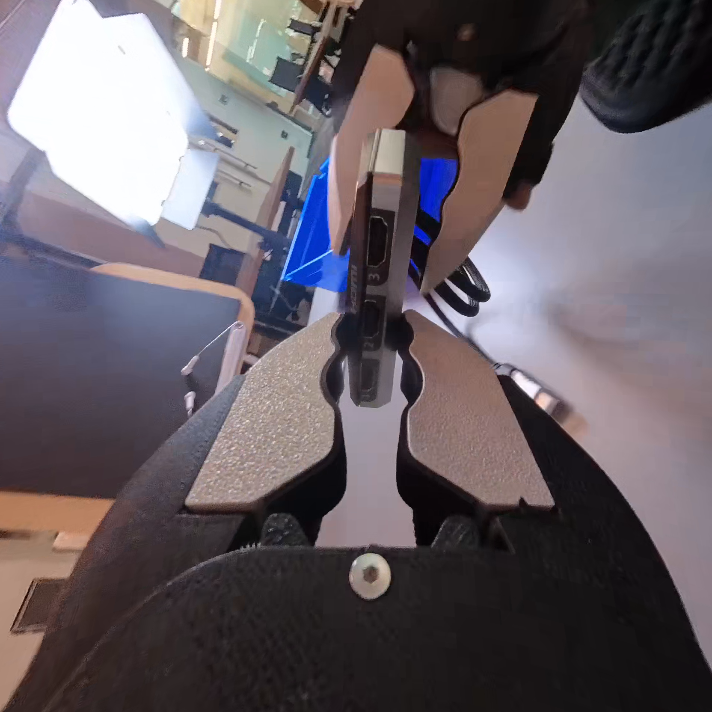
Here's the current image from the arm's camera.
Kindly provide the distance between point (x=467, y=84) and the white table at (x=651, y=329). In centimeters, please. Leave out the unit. 16.2
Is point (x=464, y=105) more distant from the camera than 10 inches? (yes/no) No.
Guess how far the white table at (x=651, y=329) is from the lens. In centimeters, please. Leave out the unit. 18.4
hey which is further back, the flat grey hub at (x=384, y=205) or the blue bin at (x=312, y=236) blue bin
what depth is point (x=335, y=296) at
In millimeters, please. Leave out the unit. 648
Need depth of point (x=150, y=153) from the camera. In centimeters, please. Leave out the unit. 64.4
